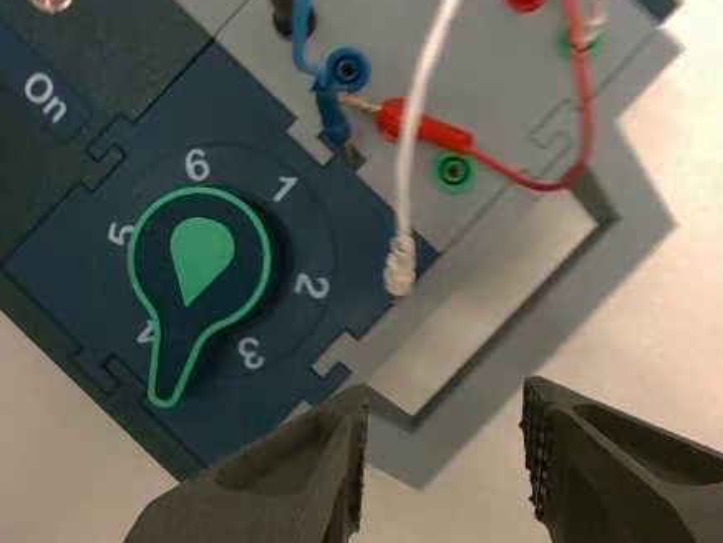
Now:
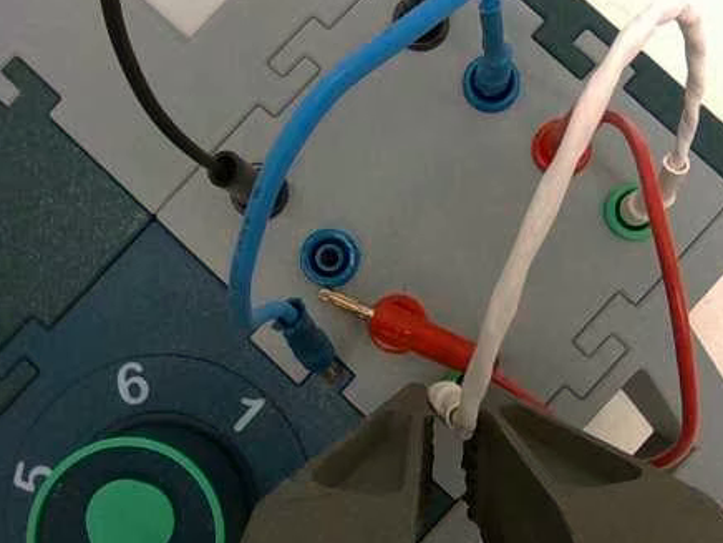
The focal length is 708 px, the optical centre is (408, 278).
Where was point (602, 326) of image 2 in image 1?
[553, 125]
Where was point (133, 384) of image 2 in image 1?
[197, 165]
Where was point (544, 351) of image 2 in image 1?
[509, 141]
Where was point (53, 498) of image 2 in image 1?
[146, 231]
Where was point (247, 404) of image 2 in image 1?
[284, 181]
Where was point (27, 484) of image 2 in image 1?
[118, 238]
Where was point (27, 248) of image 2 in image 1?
[115, 61]
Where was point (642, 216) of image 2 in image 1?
[585, 39]
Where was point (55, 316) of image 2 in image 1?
[138, 113]
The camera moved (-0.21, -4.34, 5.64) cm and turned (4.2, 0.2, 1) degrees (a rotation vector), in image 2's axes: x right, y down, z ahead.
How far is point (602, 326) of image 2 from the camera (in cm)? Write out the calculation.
Same point in image 1: (553, 125)
Lens distortion: small
Corrected for the turn = (553, 125) rotated by (-4.2, -0.2, -1) degrees = (546, 176)
Parallax in y = 176 − 326 = -150 px
Pixels from centre = 176 − 278 = -102 px
Depth = (focal length × move down − pixels from centre × move ahead) / parallax = (708 × (-4.34) − (-102) × 5.64) / (-150) = (-3072.72 − (-575.28)) / (-150) = -2497.44 / (-150) = 16.6 cm
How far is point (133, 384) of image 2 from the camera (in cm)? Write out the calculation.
Same point in image 1: (197, 165)
Lens distortion: small
Corrected for the turn = (197, 165) rotated by (-4.2, -0.2, -1) degrees = (195, 221)
Parallax in y = 221 − 384 = -163 px
Pixels from centre = 221 − 278 = -57 px
Depth = (focal length × move down − pixels from centre × move ahead) / parallax = (708 × (-4.34) − (-57) × 5.64) / (-163) = (-3072.72 − (-321.48)) / (-163) = -2751.24 / (-163) = 16.9 cm
